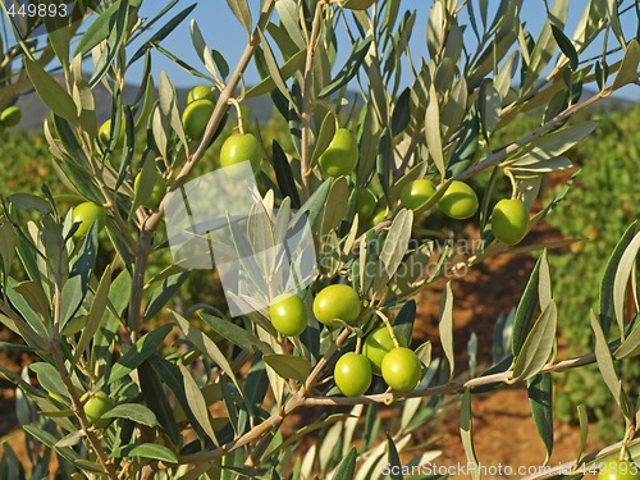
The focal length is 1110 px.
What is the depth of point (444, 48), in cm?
61.0
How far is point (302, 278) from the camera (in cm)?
50.4
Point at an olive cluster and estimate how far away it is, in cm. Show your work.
Location: (374, 344)
Endpoints: (280, 296), (416, 384)
Apparent size = sqrt((416 - 280)^2 + (384 - 296)^2) = 162 px
Actual size: about 7.1 cm
Distance = focal length * actual size / apparent size = 1110 * 7.1 / 162 = 48.6 cm
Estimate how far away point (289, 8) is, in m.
0.536
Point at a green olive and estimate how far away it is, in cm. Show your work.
Location: (337, 305)
Endpoints: (314, 309), (360, 301)
Apparent size = sqrt((360 - 314)^2 + (309 - 301)^2) = 47 px
Actual size: about 2.0 cm
Distance = focal length * actual size / apparent size = 1110 * 2.0 / 47 = 47.2 cm
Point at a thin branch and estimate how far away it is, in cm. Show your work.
Location: (444, 387)
Endpoints: (304, 405), (593, 361)
Apparent size = sqrt((593 - 304)^2 + (405 - 361)^2) = 292 px
Actual size: about 13.5 cm
Distance = focal length * actual size / apparent size = 1110 * 13.5 / 292 = 51.3 cm
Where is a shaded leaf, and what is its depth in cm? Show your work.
Location: (447, 328)
Endpoints: (447, 283), (449, 379)
Apparent size = sqrt((449 - 447)^2 + (379 - 283)^2) = 96 px
Actual size: about 4.5 cm
Distance = focal length * actual size / apparent size = 1110 * 4.5 / 96 = 52.0 cm
